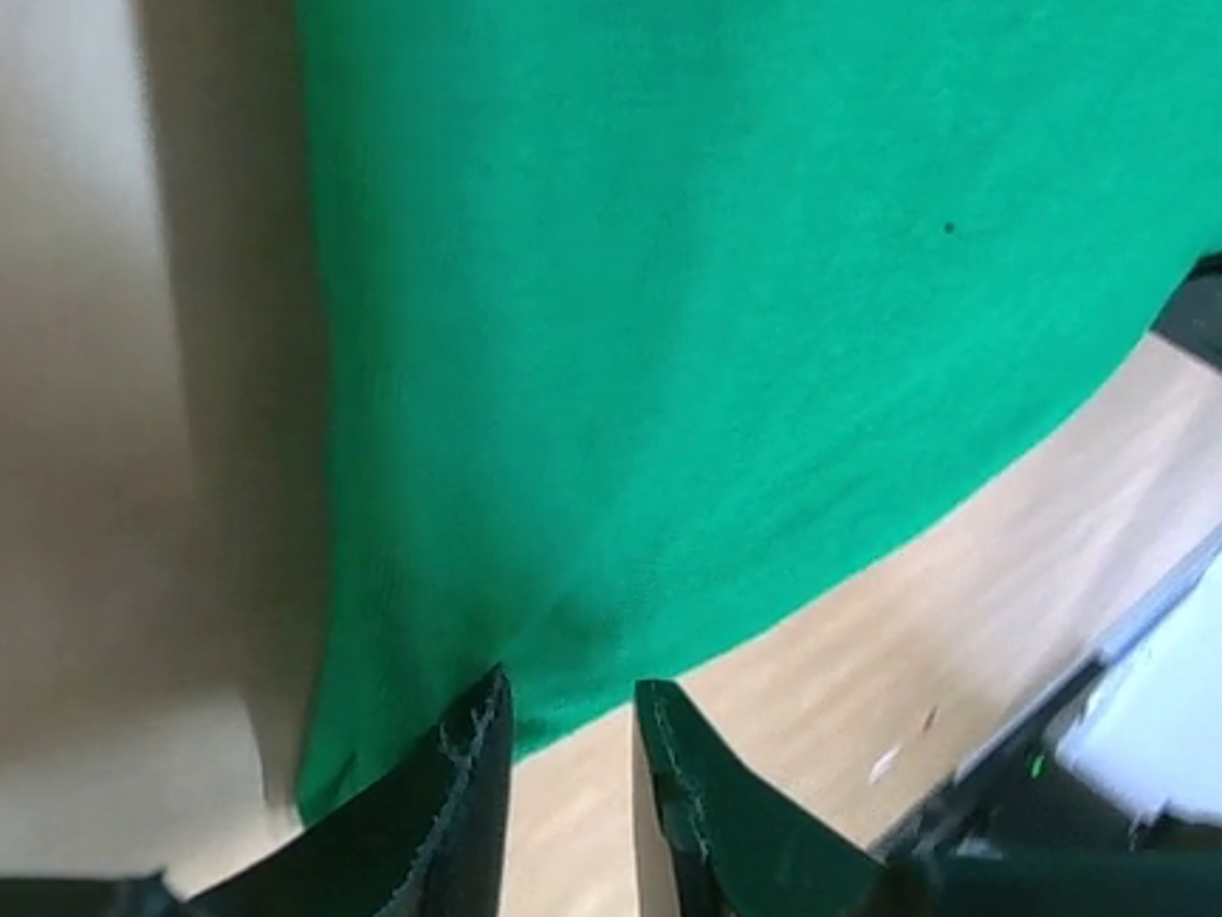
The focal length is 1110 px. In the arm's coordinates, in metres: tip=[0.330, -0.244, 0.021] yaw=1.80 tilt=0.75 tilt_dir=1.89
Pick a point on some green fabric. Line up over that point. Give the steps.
Green fabric: pixel (749, 193)
Spot straight below the gripper: (543, 659)
Offset right in the image ≈ 0.033 m
Offset up in the image ≈ 0.057 m
Image right, in the arm's axes = (cos(yaw), sin(yaw)) = (cos(1.80), sin(1.80)) = (-0.227, 0.974)
Image up, in the arm's axes = (-sin(yaw), cos(yaw)) = (-0.974, -0.227)
Move = offset right · image right + offset up · image up = 0.033 · (-0.227, 0.974) + 0.057 · (-0.974, -0.227) = (-0.063, 0.019) m
Target = tip + move = (0.330, -0.244) + (-0.063, 0.019) = (0.267, -0.225) m
Length of the move = √((-0.063)² + 0.019²) = 0.066 m
Lined up before the move (within 0.02 m)? 0.066 ≥ 0.02, so no
